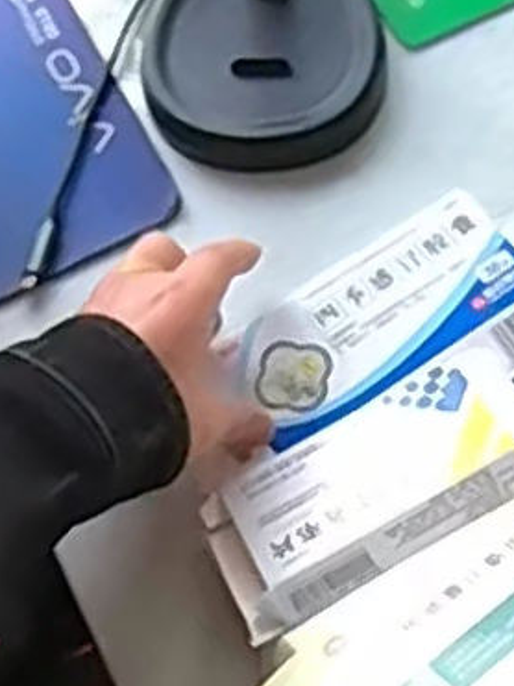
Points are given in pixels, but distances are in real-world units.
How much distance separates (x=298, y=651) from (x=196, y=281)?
15.6 cm

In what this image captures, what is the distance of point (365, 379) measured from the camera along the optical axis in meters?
0.546

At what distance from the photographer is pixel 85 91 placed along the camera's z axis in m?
0.635

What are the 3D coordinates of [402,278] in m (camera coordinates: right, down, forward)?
(0.068, -0.030, 0.565)

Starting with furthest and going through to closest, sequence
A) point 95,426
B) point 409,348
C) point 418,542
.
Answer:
point 409,348 → point 418,542 → point 95,426

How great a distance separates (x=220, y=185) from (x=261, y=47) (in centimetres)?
7.3

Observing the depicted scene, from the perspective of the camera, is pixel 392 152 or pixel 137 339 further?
pixel 392 152

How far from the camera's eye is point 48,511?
1.400 ft

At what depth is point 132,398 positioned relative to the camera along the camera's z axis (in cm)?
44.6

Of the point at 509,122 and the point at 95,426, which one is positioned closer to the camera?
the point at 95,426

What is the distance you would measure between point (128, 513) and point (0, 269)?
5.76 inches

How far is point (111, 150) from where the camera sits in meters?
0.619

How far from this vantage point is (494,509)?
1.594ft

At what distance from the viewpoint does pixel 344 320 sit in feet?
1.840

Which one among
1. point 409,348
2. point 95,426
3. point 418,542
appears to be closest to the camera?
point 95,426

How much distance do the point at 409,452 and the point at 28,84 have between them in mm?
290

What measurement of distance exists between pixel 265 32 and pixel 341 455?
23.5 cm

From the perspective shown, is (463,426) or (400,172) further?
(400,172)

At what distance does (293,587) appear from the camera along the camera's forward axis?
19.24 inches

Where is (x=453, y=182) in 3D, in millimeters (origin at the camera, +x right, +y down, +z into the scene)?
(97, -79, 593)

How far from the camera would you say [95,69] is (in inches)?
25.21

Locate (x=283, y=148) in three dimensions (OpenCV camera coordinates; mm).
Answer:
(14, -96, 606)

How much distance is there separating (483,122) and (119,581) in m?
0.292
